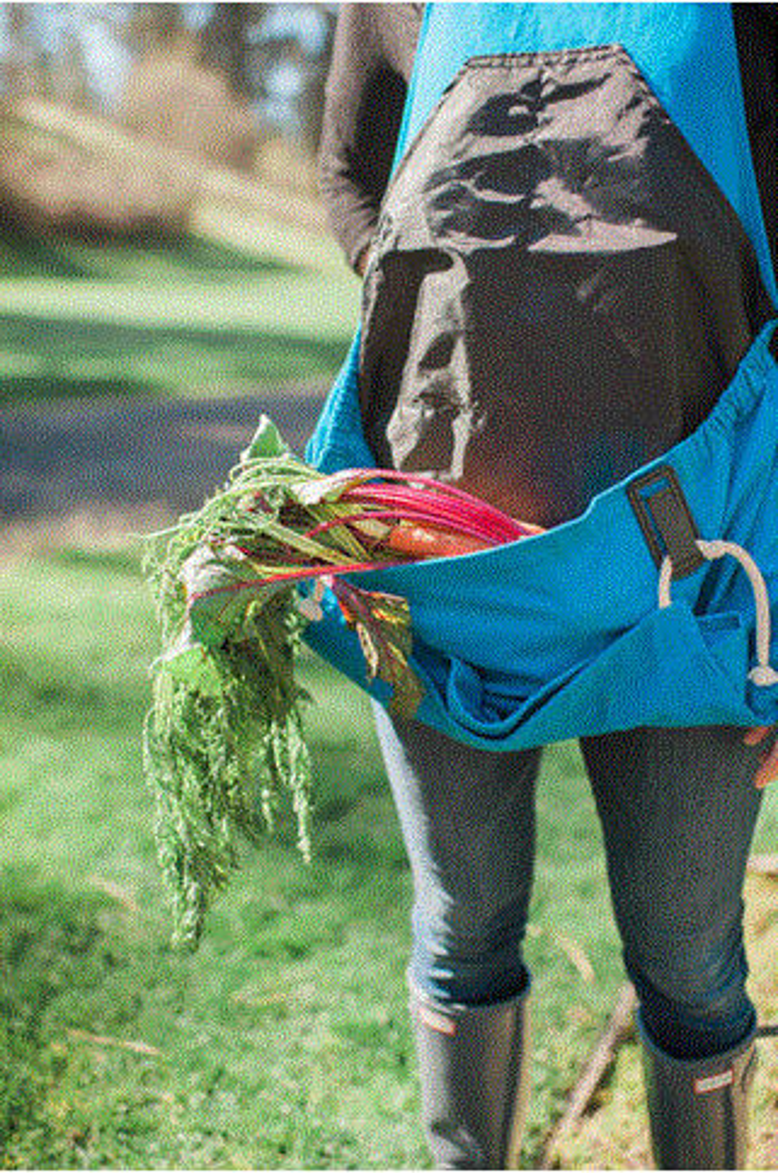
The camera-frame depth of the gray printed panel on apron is 194 cm.
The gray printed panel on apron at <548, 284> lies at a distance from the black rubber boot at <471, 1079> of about 96 cm.
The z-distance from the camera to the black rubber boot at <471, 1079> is 226 cm.
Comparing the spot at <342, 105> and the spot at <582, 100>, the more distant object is the spot at <342, 105>.
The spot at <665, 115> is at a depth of 190 cm.
